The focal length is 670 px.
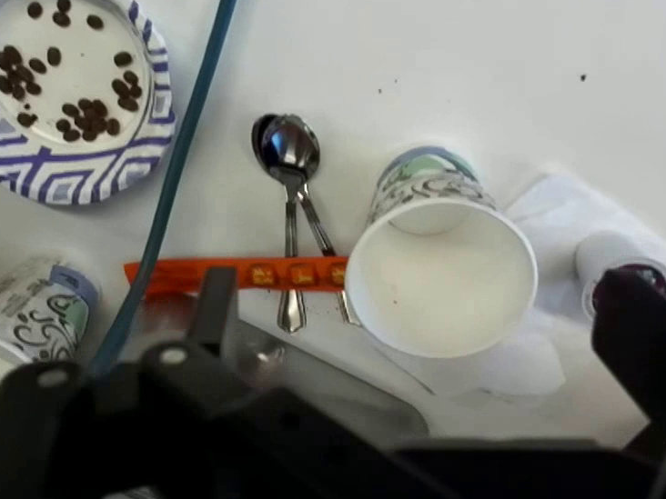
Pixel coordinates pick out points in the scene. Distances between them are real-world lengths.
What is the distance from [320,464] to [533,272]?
24.2cm

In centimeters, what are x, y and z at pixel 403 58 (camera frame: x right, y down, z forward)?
(4.0, -10.9, 38.0)

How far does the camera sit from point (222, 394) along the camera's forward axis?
3.95 inches

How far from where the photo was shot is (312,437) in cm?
8.9

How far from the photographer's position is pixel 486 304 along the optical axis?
344 millimetres

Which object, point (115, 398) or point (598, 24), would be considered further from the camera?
point (598, 24)

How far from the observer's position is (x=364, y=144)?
1.332ft

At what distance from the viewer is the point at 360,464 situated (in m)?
0.084

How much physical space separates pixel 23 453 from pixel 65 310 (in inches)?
13.92

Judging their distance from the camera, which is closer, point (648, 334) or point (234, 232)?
point (648, 334)

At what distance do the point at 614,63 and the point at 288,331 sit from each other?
26.2cm

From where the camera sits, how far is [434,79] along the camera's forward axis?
0.384m

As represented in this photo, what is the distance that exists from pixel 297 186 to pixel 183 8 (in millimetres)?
125

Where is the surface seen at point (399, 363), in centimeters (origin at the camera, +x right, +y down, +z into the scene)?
(4.6, 8.0, 47.7)

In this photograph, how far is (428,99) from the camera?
38.9 centimetres

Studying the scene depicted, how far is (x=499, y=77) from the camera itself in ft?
1.250

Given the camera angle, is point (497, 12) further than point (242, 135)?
No

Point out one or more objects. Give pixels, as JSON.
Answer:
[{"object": "orange packet", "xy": [248, 272]}, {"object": "blue cable", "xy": [202, 75]}]
